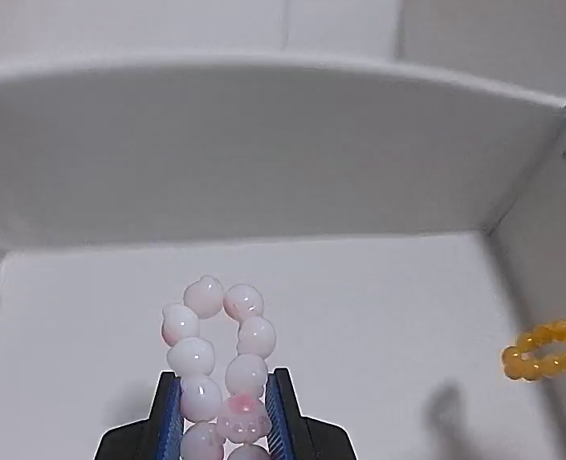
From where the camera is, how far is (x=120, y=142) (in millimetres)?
209

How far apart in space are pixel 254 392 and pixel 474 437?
183 mm

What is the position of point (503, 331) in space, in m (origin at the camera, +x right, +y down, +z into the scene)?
(0.142, 0.061, 0.287)

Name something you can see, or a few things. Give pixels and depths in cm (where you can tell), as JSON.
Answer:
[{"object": "open white box", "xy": [249, 162], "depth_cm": 23.9}, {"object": "pink-white bead bracelet", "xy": [223, 372]}, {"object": "yellow bracelet", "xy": [551, 347]}]

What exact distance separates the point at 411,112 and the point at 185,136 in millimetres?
111

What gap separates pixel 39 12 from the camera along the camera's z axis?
1.127ft

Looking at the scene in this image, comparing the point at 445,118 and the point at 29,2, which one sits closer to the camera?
the point at 445,118

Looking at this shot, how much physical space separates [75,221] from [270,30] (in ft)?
0.86

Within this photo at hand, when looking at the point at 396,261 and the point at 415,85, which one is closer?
the point at 415,85

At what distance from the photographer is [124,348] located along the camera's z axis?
0.763ft

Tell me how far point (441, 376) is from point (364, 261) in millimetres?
84

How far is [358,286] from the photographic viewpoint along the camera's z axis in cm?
28.5

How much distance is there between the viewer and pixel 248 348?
0.12 metres

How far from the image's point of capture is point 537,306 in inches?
11.50

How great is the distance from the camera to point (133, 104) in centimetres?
19.6

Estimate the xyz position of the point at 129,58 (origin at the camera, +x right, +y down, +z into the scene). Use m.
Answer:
(-0.060, -0.070, 0.183)

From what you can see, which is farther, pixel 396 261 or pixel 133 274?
pixel 396 261

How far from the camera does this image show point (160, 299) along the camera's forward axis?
0.25 m
